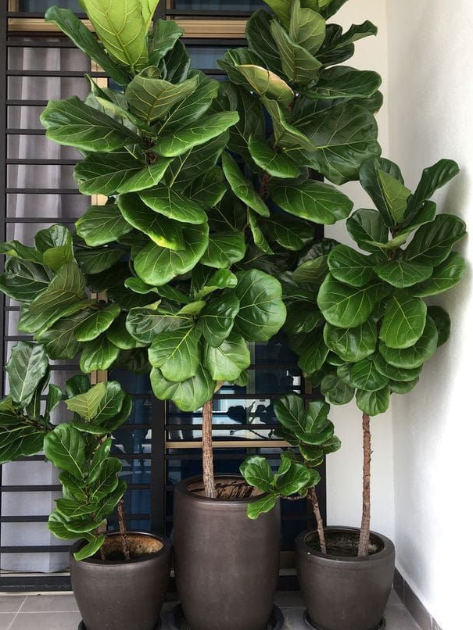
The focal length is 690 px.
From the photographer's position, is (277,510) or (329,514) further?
(329,514)

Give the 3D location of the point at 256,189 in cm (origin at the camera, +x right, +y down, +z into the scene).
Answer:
(8, -52, 284)

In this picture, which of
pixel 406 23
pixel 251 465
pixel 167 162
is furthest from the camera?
pixel 406 23

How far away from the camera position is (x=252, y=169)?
2.50m

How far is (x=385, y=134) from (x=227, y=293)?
135 centimetres

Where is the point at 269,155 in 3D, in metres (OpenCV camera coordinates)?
(0.11, -0.52, 2.23)

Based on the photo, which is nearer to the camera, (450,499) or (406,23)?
(450,499)

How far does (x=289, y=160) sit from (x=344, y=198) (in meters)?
0.23

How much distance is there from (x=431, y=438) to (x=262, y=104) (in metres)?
1.40

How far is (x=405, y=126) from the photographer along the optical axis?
2.89 m

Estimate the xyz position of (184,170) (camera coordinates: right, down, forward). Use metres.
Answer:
(-0.17, -0.48, 2.27)

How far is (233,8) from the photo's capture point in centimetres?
307

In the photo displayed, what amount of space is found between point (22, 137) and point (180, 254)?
1.36 metres

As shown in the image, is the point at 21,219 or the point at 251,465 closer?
the point at 251,465

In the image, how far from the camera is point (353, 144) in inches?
93.2

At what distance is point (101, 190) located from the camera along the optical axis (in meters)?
2.13

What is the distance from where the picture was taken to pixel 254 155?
2171 millimetres

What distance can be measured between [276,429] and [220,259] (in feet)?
2.98

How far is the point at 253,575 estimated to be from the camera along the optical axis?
7.99 ft

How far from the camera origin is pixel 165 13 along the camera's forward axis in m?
2.91

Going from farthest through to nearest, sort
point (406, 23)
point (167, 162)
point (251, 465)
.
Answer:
point (406, 23), point (251, 465), point (167, 162)

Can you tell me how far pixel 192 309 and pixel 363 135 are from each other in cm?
85

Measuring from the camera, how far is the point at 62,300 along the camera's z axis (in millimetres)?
2294
